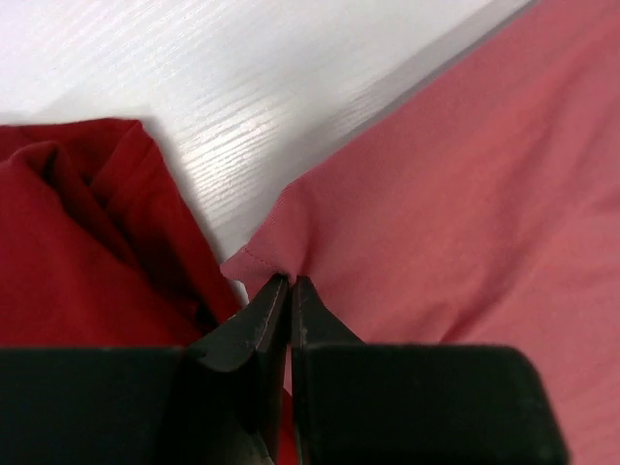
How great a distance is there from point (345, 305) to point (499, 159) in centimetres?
9.3

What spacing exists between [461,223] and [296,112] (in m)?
0.088

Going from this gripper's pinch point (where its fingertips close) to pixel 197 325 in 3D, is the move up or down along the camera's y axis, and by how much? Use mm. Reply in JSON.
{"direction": "down", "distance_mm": 19}

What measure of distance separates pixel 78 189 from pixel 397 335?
149 mm

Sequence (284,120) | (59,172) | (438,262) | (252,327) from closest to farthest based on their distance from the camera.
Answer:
(252,327), (59,172), (284,120), (438,262)

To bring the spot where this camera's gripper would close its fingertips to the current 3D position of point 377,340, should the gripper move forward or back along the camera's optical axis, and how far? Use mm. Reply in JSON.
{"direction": "forward", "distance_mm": 30}

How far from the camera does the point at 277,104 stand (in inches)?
5.99

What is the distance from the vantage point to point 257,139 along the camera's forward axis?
156 mm

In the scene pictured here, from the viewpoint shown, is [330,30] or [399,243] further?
[399,243]

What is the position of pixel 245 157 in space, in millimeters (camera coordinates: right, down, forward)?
(-25, -34, 158)

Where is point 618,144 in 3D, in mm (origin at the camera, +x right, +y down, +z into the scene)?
(135, -40, 161)

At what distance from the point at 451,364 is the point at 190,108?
148mm

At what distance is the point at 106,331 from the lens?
134 millimetres

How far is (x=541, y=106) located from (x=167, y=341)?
17.7cm

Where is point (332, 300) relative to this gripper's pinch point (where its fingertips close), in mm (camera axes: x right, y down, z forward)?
(17, 11, 20)

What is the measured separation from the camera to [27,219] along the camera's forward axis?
120 millimetres

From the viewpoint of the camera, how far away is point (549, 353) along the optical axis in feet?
0.638

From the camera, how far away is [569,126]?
0.159m

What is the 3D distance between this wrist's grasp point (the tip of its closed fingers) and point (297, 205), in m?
0.032

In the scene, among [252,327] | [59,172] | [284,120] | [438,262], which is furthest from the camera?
[438,262]

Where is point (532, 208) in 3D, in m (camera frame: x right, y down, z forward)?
(0.103, -0.014, 0.170)

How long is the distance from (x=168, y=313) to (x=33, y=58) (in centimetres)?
11.2

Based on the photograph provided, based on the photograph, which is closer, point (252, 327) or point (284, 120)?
point (252, 327)

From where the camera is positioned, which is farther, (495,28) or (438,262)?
(438,262)

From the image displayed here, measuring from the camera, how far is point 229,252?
0.171 meters

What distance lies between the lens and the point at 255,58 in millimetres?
147

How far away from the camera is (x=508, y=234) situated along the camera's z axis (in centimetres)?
17.4
